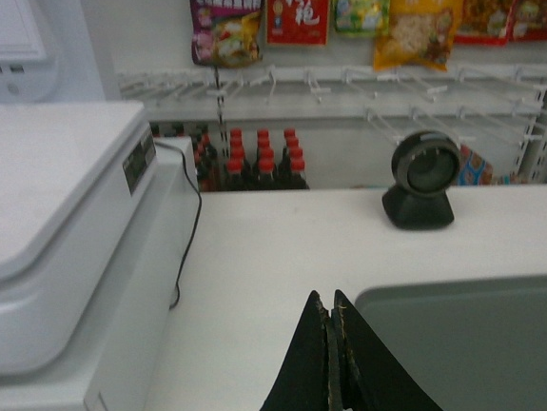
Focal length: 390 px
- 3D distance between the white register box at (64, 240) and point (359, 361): 21.7 cm
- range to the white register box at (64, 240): 23.6 cm
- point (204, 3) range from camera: 87.1 cm
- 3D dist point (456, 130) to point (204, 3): 73.3 cm
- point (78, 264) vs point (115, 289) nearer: point (78, 264)
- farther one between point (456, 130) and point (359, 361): point (456, 130)
